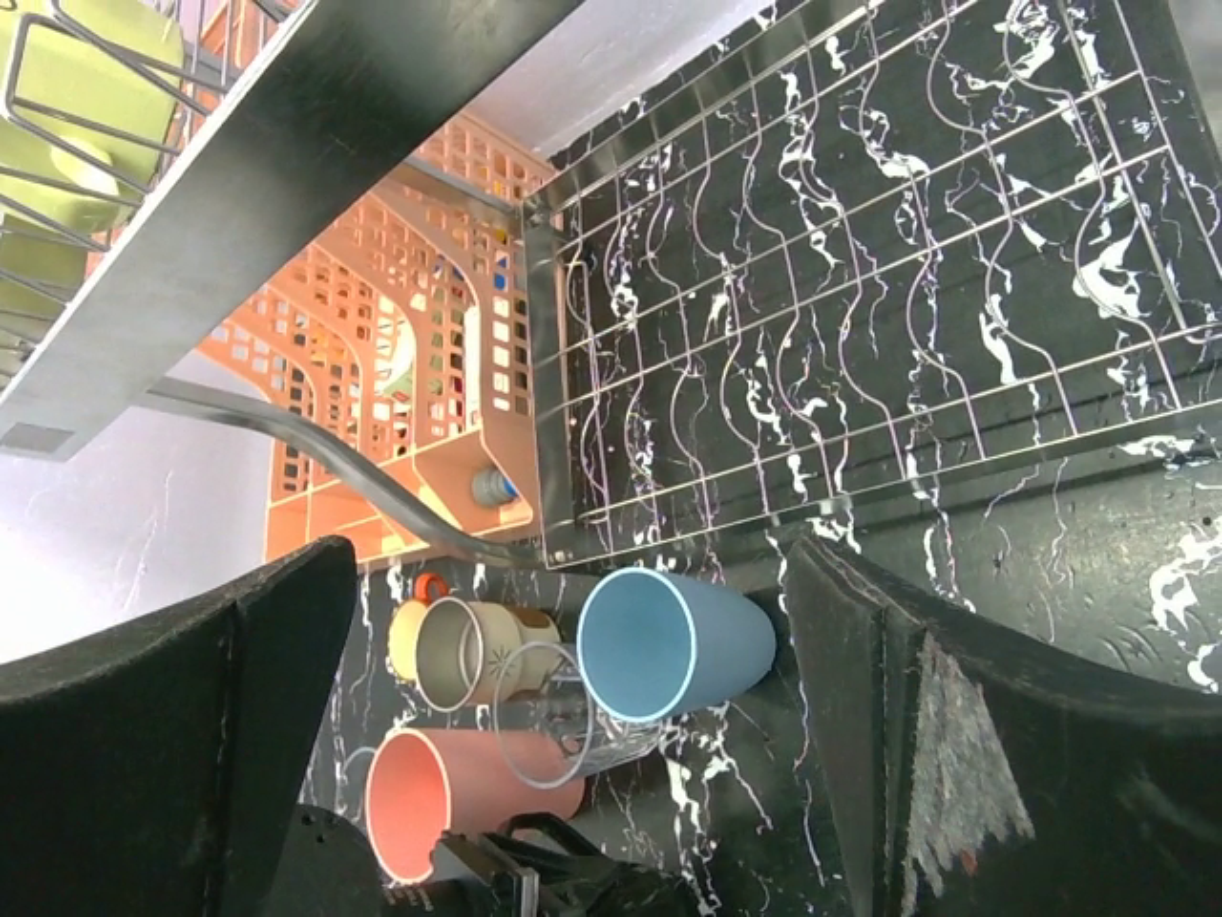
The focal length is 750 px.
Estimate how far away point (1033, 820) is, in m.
0.068
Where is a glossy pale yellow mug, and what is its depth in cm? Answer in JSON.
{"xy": [69, 77], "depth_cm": 24.9}
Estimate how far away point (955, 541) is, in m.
0.389
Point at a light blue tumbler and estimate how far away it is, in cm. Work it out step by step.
Location: (673, 644)
Edges: (579, 632), (766, 672)
Size in pixels = sqrt((766 - 579)^2 + (672 - 632)^2) = 191 px
Actual size ≈ 11.0 cm
Depth = focal length * actual size / size in pixels = 750 * 11.0 / 191 = 43.2 cm
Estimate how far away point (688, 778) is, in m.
0.471
